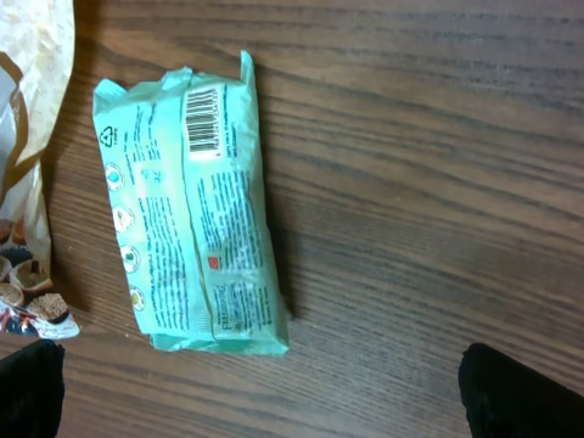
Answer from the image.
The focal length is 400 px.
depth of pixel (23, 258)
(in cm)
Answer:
That's 19.9cm.
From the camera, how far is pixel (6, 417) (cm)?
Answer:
That's 7.3cm.
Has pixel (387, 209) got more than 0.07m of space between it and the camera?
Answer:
Yes
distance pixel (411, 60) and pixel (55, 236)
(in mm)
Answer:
Estimated: 204mm.
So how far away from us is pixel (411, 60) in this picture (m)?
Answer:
Its depth is about 0.150m.
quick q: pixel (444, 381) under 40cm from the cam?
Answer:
Yes
